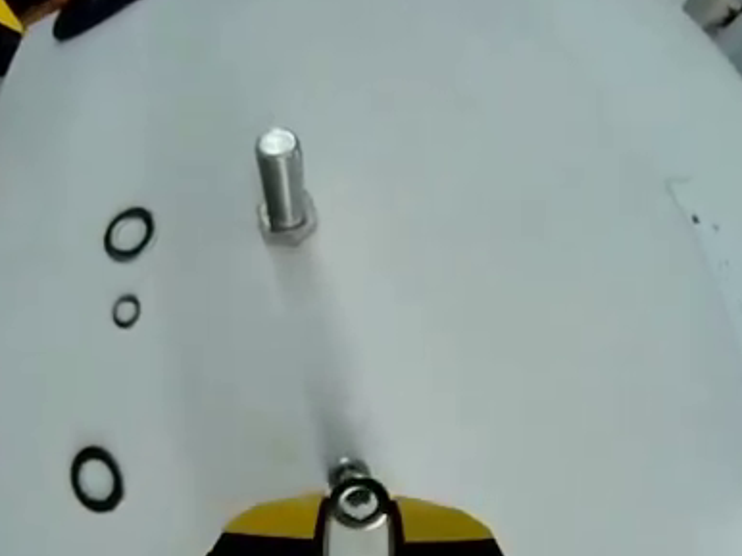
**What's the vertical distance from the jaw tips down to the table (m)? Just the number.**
0.057

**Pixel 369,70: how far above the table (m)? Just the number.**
0.000

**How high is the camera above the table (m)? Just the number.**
0.194

